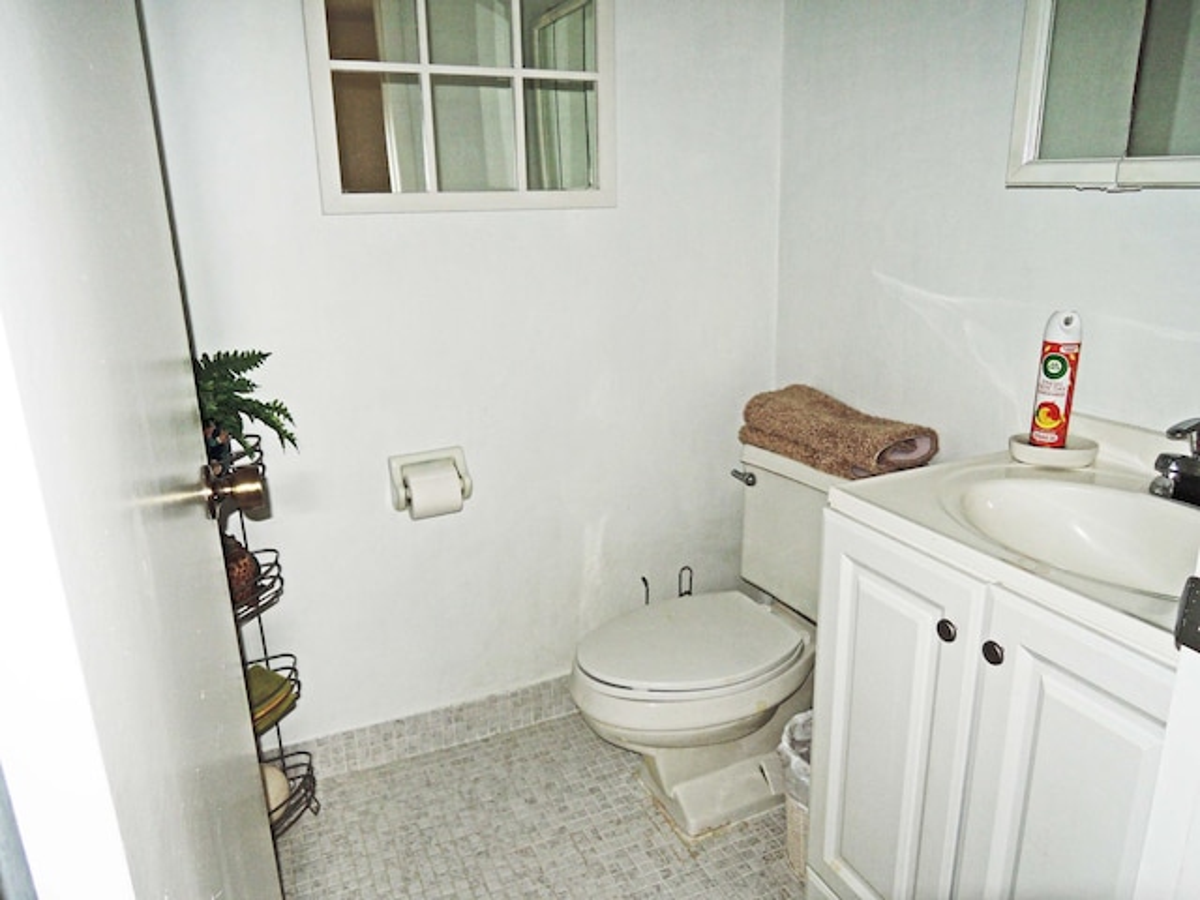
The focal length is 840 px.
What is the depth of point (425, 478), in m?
1.950
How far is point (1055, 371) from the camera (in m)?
1.427
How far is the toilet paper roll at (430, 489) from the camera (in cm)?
190.3
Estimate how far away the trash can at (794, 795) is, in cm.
173.5
